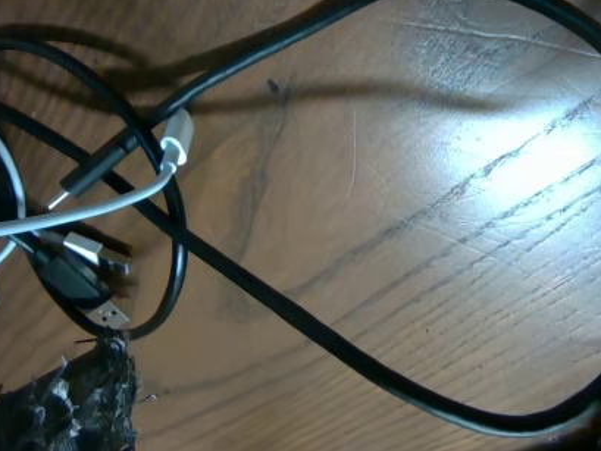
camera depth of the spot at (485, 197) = 6 in.
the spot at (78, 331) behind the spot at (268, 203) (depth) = 3 in.
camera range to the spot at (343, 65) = 5 in.
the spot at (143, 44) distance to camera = 6 in.
